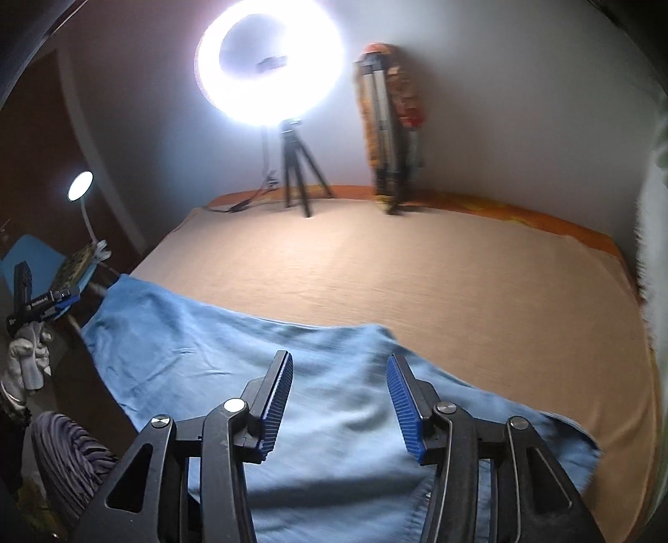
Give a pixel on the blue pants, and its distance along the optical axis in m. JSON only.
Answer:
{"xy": [233, 347], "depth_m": 0.301}

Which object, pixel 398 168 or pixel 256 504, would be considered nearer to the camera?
pixel 256 504

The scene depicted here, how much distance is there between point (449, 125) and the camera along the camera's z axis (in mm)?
403

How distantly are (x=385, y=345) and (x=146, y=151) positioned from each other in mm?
1195

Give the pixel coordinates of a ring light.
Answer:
(269,62)

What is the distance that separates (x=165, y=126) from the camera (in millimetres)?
632

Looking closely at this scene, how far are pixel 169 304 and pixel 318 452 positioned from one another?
0.368m

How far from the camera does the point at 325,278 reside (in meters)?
0.368

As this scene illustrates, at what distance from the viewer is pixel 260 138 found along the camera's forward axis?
0.603 m

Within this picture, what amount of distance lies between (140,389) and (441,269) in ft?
1.525

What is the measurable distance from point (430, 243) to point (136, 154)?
1.262 metres

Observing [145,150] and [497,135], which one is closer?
[497,135]

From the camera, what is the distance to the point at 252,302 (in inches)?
14.42

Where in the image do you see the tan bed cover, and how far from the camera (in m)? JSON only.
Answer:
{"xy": [438, 271], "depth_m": 0.335}

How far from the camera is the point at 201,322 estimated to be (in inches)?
13.71

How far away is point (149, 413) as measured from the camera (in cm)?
24.4

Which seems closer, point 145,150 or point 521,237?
point 521,237

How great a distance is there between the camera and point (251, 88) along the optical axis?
370mm

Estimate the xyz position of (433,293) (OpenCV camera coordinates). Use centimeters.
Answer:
(12.3, 0.3, 31.0)

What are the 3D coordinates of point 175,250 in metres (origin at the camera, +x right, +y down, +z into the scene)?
(-0.413, -0.105, 0.566)
